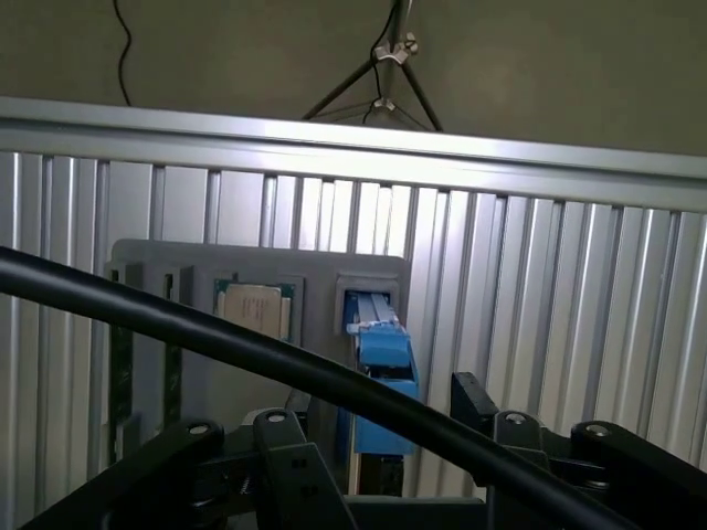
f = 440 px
> Can you estimate how far the disk at [381, 353] is from pixel [327, 284] (centimeters)? Roughly is fine. Reply in plain English.
The distance of pixel [327, 284] from the disk at [381, 353] is about 16 centimeters.
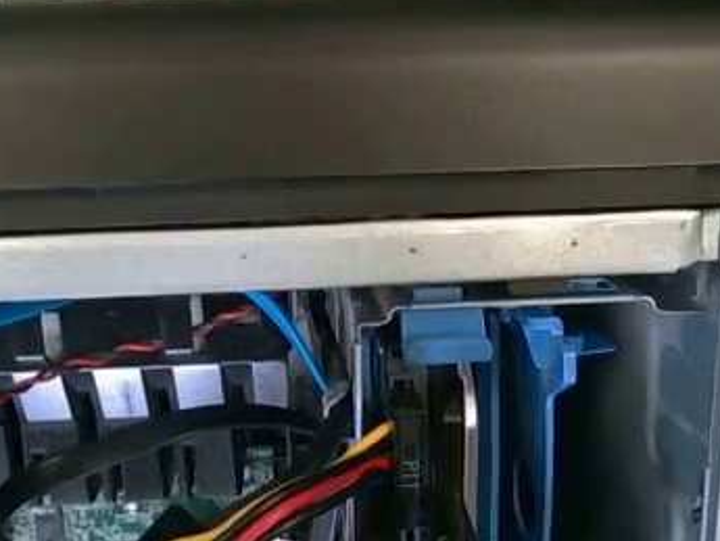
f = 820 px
> Can you estimate how far the disk at [439, 439] is from the blue plastic carrier at [537, 402] (centimeters)? Roughly is fine. Reply in plain English.
The distance of the blue plastic carrier at [537, 402] from the disk at [439, 439] is about 4 centimeters.
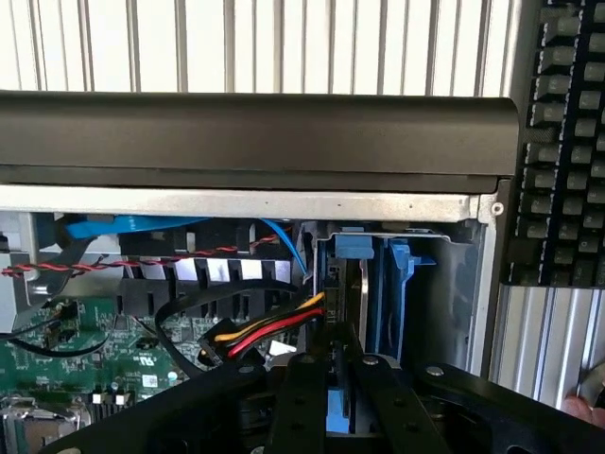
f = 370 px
> Can you estimate how far pixel [221, 234] is from the disk at [346, 312] (centimeters)? Roughly is fine. Reply in plain English.
The distance of the disk at [346, 312] from pixel [221, 234] is about 9 centimeters.
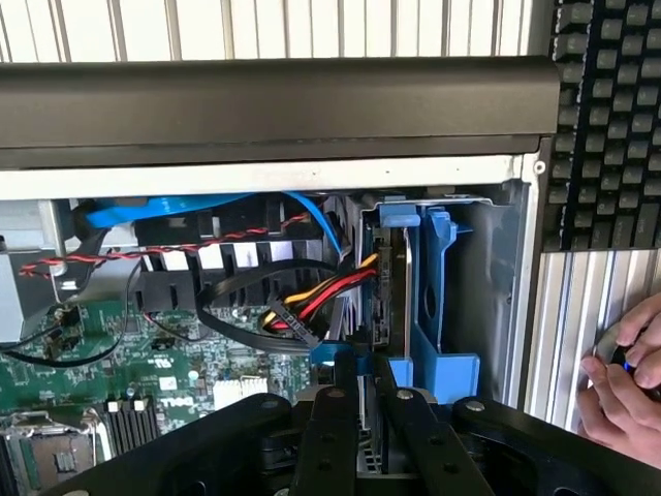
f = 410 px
> Can you estimate how far the keyboard at [608, 124] is from pixel [76, 44] (centimeters)? Roughly is fine. Reply in plain English.
The distance of pixel [76, 44] from the keyboard at [608, 124] is about 40 centimeters.
